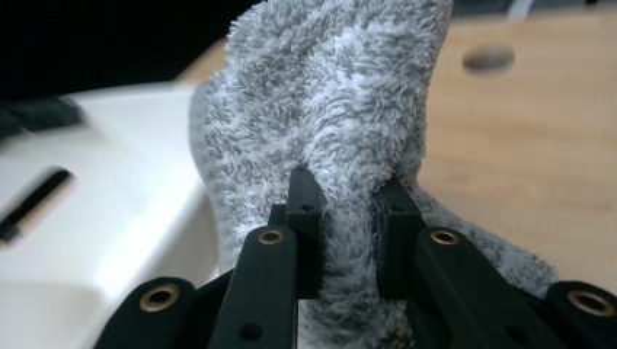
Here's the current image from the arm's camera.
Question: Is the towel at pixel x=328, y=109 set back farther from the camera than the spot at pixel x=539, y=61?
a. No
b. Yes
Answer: a.

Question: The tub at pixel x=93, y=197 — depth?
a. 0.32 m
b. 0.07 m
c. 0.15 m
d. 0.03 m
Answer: a.

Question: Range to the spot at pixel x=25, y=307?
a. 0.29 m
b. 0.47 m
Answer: a.

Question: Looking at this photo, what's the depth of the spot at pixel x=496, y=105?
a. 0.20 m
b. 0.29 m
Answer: b.

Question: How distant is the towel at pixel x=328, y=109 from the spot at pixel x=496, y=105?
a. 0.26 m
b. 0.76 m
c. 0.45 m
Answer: a.

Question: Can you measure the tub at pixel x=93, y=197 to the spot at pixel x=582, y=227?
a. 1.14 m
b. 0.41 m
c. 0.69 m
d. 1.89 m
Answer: b.

